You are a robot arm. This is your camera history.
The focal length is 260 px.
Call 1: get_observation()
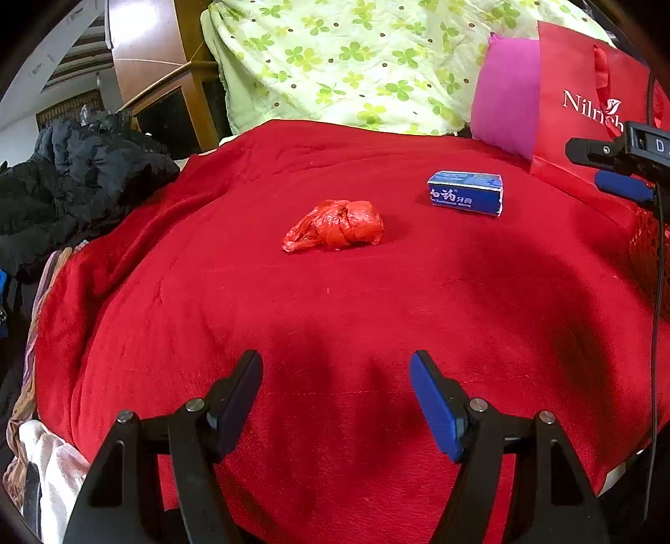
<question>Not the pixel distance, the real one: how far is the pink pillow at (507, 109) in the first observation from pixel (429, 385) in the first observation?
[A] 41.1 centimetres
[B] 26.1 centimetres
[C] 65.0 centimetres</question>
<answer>C</answer>
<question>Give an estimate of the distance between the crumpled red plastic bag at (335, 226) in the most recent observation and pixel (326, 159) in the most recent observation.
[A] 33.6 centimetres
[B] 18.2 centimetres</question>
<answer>A</answer>
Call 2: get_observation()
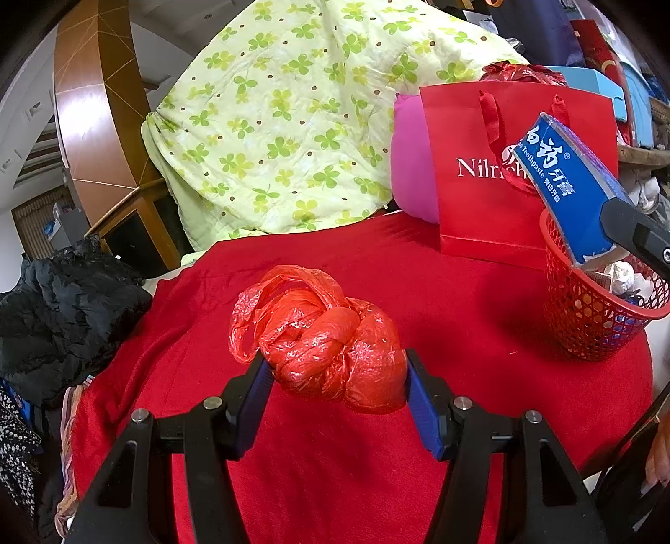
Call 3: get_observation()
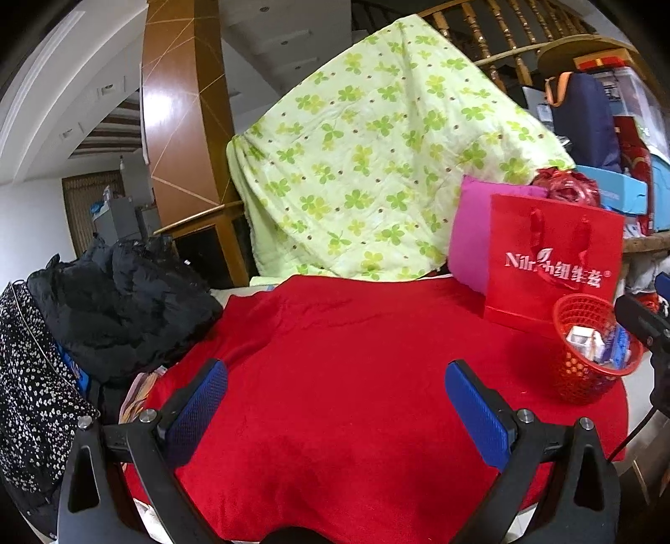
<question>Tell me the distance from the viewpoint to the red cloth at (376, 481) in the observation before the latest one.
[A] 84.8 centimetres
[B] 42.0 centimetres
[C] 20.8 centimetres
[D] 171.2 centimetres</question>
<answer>C</answer>
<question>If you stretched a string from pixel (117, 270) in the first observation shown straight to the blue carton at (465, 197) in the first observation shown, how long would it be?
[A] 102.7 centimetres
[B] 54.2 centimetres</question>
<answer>B</answer>
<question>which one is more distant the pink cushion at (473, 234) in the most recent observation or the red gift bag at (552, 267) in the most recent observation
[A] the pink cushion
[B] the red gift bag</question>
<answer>A</answer>
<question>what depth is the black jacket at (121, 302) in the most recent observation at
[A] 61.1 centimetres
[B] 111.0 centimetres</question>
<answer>A</answer>
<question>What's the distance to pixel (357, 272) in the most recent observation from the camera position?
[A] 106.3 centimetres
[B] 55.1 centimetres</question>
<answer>A</answer>
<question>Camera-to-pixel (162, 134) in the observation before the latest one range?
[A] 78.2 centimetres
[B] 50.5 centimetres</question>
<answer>A</answer>
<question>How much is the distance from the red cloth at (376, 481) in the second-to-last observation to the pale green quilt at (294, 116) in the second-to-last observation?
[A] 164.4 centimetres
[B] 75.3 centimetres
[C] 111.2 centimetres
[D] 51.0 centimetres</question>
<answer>C</answer>
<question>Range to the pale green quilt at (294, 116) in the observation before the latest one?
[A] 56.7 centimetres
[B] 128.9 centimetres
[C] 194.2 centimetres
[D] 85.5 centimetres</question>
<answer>D</answer>
